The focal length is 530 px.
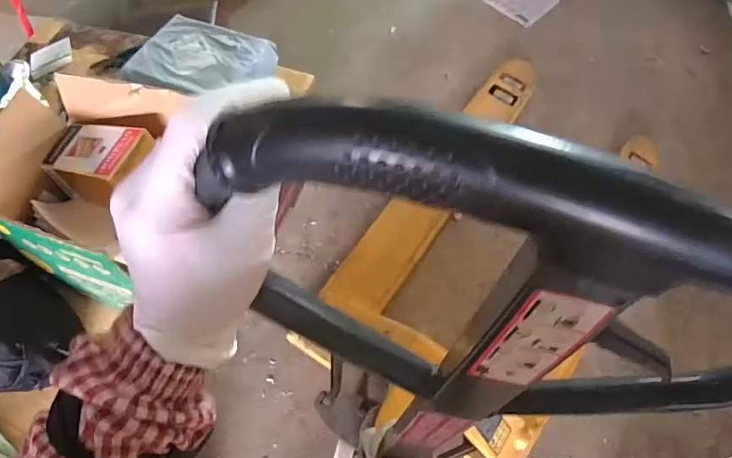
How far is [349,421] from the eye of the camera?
1.057 meters

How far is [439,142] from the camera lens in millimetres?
161

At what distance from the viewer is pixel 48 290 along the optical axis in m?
0.895

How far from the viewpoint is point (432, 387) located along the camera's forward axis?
1.242 ft

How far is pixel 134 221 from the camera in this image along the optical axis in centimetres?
19.8

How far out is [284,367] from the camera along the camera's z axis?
4.141ft

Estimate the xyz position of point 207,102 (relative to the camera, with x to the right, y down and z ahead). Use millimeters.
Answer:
(-62, -51, 198)

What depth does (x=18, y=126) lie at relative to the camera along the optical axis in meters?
0.747

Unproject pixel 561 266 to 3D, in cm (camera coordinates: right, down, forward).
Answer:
(7.5, 1.3, 19.2)

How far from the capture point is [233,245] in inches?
8.41

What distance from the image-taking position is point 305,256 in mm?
1461
